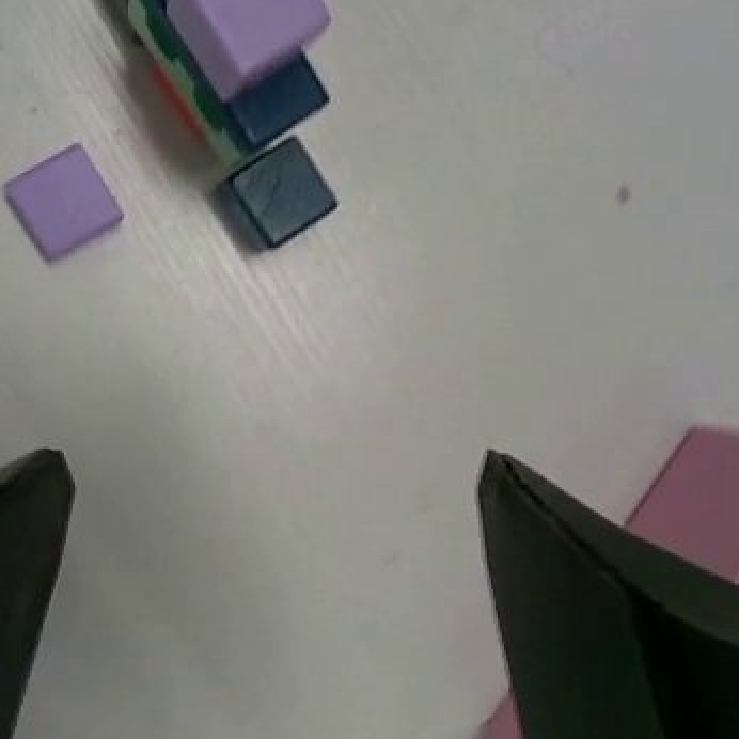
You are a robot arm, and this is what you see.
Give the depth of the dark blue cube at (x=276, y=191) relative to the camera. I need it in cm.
~29.0 centimeters.
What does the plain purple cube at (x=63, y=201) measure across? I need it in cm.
~3.1 centimeters.
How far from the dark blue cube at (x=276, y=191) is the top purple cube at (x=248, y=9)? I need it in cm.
~8.6 centimeters.
